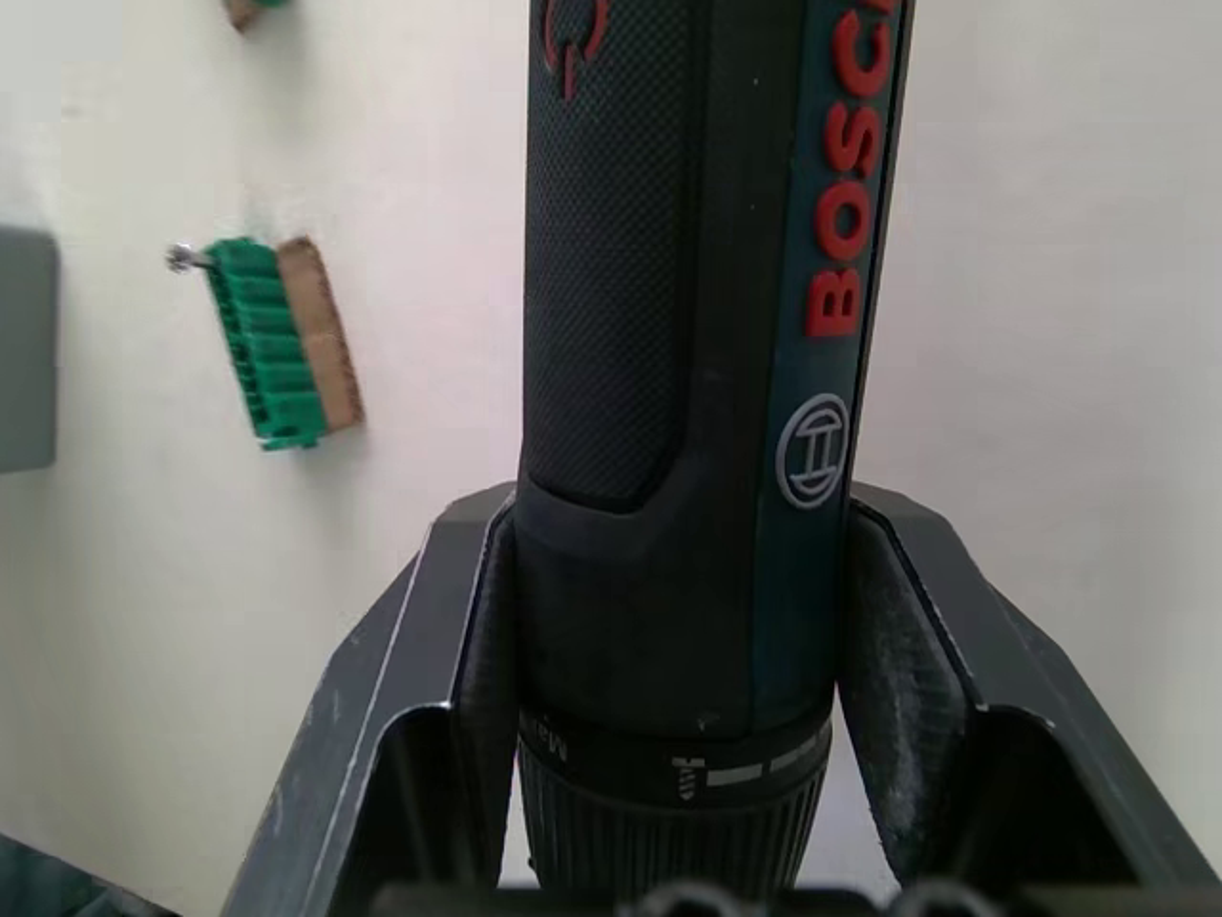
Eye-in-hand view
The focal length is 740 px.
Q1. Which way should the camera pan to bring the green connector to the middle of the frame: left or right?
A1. left

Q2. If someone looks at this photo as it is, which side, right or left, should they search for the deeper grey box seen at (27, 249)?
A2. left

